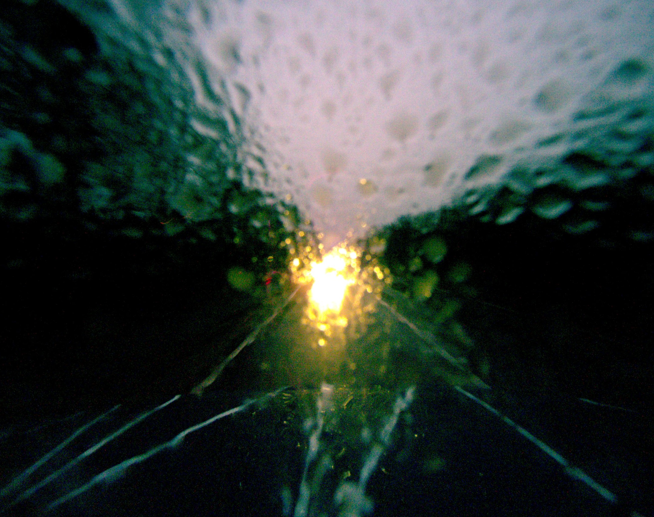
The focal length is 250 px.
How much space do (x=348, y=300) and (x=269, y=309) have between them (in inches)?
114

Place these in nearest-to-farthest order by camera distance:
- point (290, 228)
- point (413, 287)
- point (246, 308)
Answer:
point (246, 308)
point (413, 287)
point (290, 228)

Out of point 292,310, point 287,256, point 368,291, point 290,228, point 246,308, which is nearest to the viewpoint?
point 292,310

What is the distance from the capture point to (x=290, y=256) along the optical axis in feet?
213

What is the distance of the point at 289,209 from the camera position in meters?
55.6

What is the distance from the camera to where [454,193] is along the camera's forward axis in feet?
90.3

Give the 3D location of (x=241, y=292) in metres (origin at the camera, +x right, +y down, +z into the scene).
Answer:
(-4.81, 1.90, 14.18)

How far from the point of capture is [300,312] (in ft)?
25.7

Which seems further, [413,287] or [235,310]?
[413,287]

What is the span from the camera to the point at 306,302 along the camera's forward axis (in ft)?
31.7

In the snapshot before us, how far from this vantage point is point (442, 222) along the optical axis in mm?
29840

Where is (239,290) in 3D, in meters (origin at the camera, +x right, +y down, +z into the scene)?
(-5.09, 1.88, 14.74)

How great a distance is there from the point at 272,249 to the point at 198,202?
97.4ft

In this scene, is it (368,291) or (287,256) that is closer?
(368,291)

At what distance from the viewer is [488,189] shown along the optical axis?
79.1 ft

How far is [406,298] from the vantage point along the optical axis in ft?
32.0

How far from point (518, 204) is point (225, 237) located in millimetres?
26525

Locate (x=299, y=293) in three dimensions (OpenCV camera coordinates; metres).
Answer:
(-1.34, 1.66, 11.99)

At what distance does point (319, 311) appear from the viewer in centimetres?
766

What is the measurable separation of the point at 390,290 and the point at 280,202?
4460cm

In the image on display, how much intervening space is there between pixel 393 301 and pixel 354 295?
1791 mm

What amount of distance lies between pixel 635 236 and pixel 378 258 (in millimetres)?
51783

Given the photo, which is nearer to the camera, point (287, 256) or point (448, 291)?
point (448, 291)
